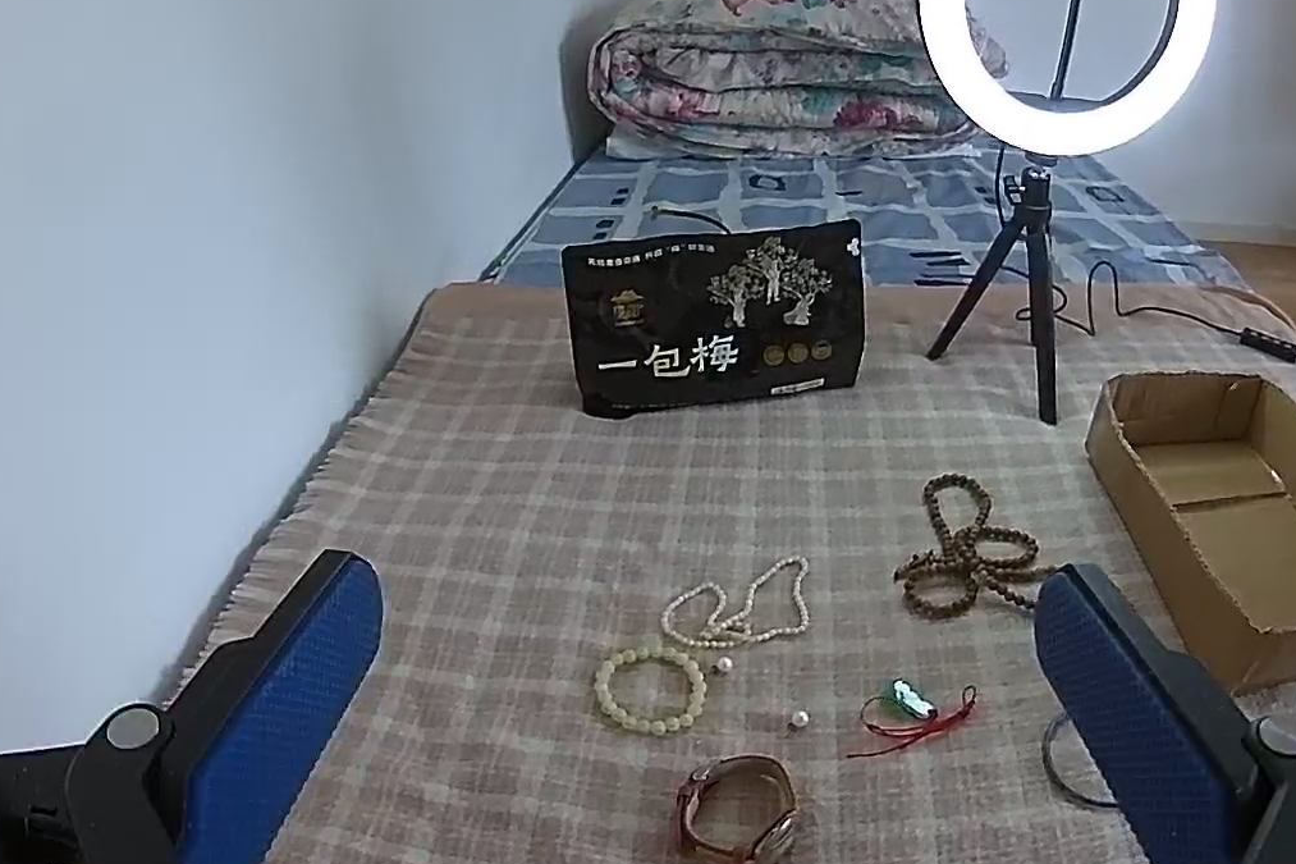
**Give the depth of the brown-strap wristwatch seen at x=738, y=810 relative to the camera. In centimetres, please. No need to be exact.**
33 cm.

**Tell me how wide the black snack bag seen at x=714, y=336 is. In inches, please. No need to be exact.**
6 in.

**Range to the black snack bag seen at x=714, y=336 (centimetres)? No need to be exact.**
63 cm.

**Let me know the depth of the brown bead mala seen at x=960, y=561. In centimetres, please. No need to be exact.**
46 cm.

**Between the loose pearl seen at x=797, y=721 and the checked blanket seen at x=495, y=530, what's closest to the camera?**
The loose pearl.

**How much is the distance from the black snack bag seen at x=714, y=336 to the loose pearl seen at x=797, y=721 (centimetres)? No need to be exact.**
33 cm.

